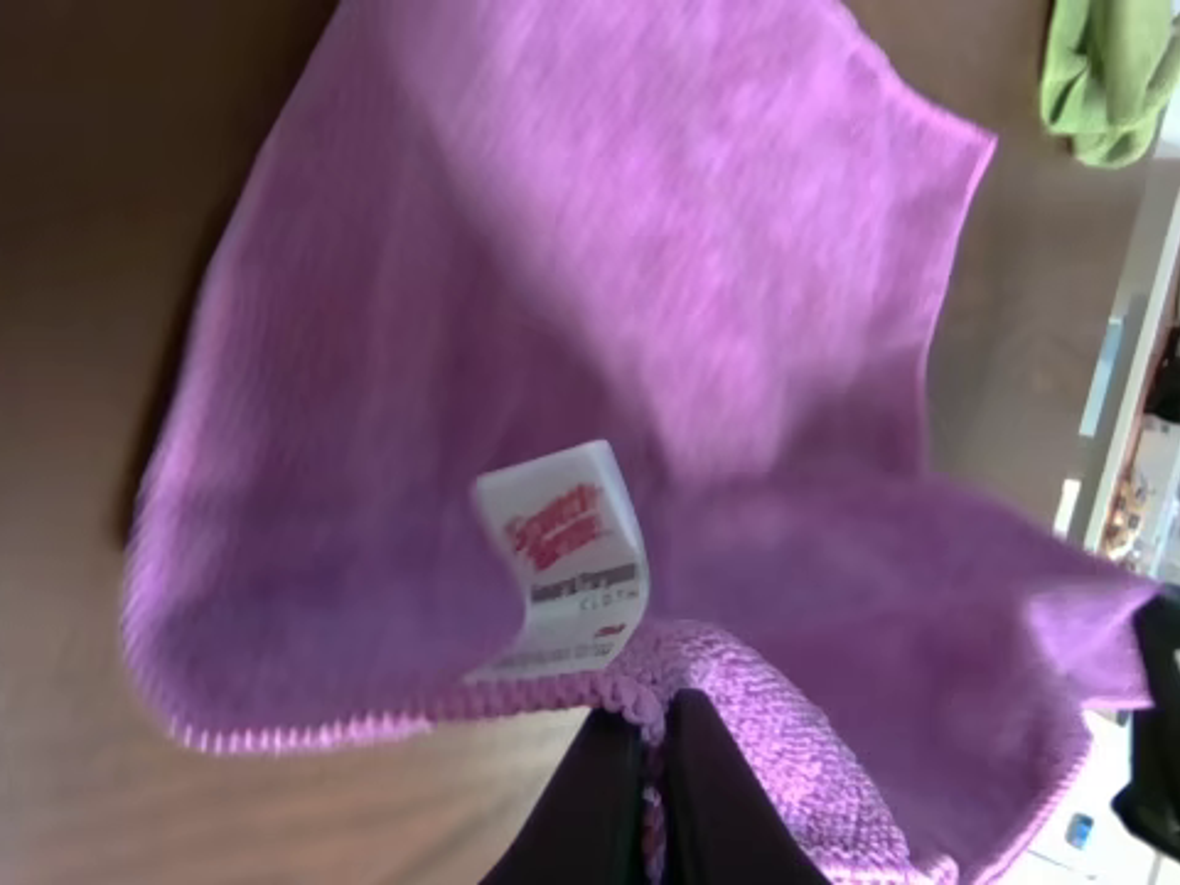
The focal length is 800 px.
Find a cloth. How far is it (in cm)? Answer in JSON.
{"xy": [1117, 40], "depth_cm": 42.9}
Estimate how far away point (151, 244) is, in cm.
12.2
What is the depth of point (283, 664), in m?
0.144
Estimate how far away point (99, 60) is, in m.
0.111
